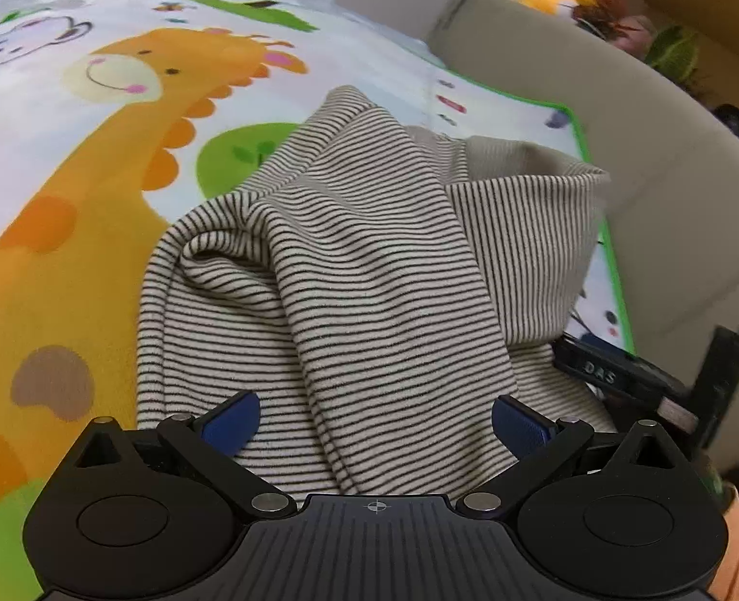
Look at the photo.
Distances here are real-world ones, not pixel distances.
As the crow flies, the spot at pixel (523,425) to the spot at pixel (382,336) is 64 mm.
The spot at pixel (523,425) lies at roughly 107 mm from the camera.
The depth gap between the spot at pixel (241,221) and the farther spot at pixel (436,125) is 305 mm.
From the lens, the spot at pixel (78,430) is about 92 mm away.
